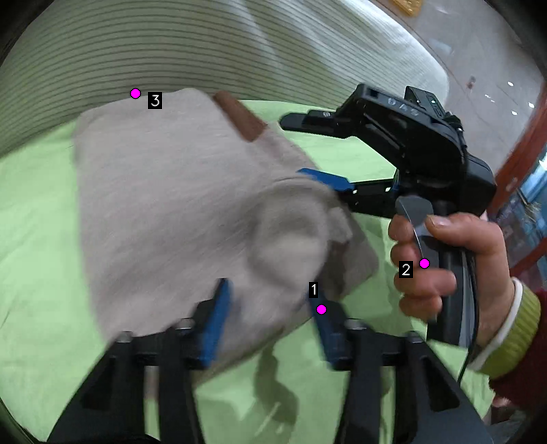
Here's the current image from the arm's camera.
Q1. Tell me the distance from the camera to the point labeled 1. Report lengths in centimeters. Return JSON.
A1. {"result_cm": 9.0}

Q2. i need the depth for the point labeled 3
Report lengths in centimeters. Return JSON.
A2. {"result_cm": 20.9}

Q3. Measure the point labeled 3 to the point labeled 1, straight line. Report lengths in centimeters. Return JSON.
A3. {"result_cm": 33.8}

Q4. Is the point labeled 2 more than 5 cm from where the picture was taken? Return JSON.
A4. {"result": true}

